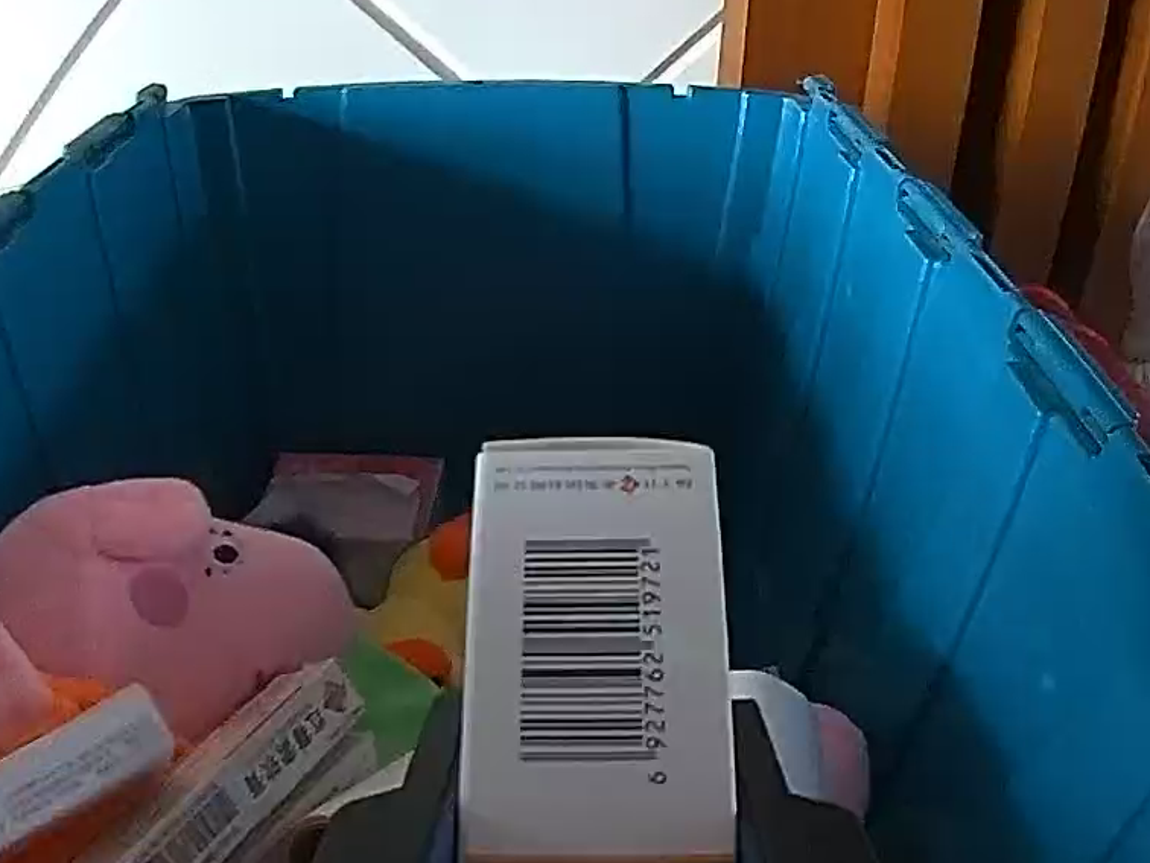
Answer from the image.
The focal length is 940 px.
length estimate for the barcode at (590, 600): 26 millimeters
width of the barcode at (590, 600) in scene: 14 millimeters
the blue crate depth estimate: 194 millimeters
